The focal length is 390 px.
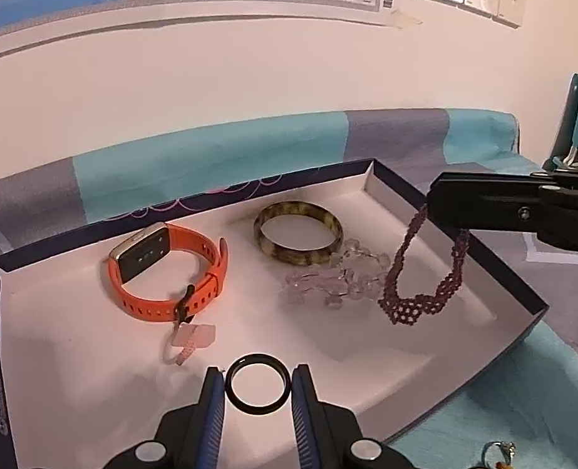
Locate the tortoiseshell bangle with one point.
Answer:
(299, 233)

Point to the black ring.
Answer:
[257,391]

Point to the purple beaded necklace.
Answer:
(419, 289)

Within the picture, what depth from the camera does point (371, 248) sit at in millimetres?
270

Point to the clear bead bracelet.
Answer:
(332, 283)

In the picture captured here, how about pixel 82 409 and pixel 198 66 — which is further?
pixel 198 66

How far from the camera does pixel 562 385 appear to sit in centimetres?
19.0

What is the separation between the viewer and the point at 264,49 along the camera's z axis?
30.3cm

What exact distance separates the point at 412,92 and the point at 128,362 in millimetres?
407

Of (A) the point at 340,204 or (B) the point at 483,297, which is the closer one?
(B) the point at 483,297

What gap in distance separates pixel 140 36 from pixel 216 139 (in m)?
0.107

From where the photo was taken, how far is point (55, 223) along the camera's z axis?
259 mm

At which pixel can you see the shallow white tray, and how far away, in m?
(491,308), 0.237 m

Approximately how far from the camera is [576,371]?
199mm

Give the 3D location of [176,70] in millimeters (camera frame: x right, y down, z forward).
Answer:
(-85, -131, 274)

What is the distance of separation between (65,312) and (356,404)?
17.0 cm

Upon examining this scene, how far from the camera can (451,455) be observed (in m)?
0.155

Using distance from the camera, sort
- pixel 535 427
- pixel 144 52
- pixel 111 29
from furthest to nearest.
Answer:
1. pixel 144 52
2. pixel 111 29
3. pixel 535 427

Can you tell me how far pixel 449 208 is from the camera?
14.0 cm

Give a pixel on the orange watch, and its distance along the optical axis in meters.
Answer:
(166, 277), 0.225 meters

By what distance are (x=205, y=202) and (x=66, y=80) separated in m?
0.141

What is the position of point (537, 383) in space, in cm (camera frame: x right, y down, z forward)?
(15.9, 8.6, 19.2)

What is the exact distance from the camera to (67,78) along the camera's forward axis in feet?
0.753
